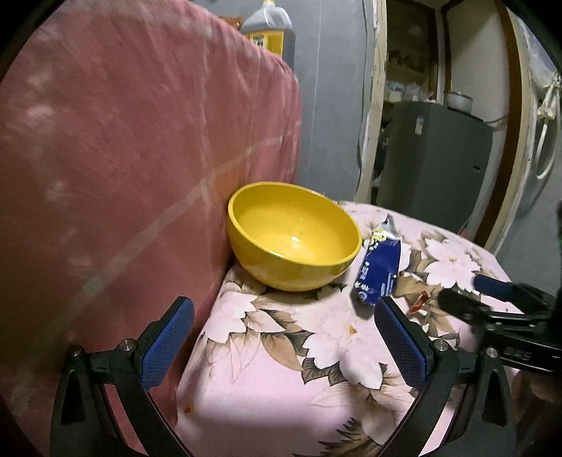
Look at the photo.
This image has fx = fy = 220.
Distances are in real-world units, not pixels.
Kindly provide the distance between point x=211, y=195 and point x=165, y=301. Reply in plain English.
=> Taking depth into account, point x=211, y=195 and point x=165, y=301 are 8.6 centimetres apart.
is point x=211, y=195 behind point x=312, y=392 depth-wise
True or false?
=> True.
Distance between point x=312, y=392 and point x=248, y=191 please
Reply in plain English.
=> The actual distance between point x=312, y=392 and point x=248, y=191 is close to 20.3 centimetres.
